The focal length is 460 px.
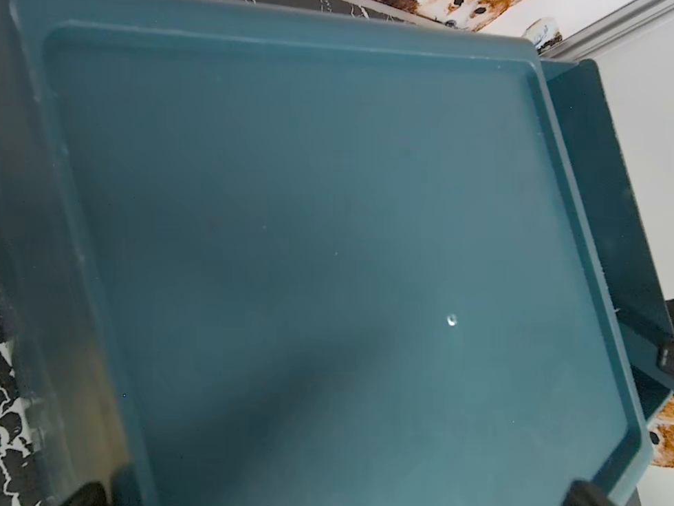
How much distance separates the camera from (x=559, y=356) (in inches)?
7.09

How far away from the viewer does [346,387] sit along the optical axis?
0.413 ft

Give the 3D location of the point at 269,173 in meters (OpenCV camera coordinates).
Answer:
(-0.018, -0.020, 0.123)

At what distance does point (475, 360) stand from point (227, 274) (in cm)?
8.8

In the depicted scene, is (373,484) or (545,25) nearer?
(373,484)

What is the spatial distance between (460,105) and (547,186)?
0.182 feet

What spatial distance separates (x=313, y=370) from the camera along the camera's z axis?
12.1 centimetres

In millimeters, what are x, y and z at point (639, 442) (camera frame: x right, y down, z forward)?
(128, 75, 194)

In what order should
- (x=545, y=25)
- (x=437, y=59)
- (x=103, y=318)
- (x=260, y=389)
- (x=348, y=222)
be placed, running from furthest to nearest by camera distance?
(x=545, y=25) → (x=437, y=59) → (x=348, y=222) → (x=260, y=389) → (x=103, y=318)

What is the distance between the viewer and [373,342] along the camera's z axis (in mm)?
133

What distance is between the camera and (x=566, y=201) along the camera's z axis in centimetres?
20.2

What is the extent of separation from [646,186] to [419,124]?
688mm

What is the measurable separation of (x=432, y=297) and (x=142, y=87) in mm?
99

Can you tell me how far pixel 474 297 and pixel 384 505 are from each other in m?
0.069

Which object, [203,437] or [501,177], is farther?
[501,177]

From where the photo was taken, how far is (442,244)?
15.5 cm

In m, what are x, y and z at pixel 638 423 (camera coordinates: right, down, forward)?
(0.130, 0.069, 0.198)

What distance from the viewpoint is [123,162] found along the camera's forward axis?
0.337 ft

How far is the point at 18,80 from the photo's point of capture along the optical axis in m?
0.094

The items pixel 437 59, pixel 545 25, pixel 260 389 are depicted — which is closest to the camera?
pixel 260 389

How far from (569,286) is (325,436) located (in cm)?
12.7

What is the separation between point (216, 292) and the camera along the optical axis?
0.363 ft

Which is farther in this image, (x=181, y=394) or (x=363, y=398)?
(x=363, y=398)
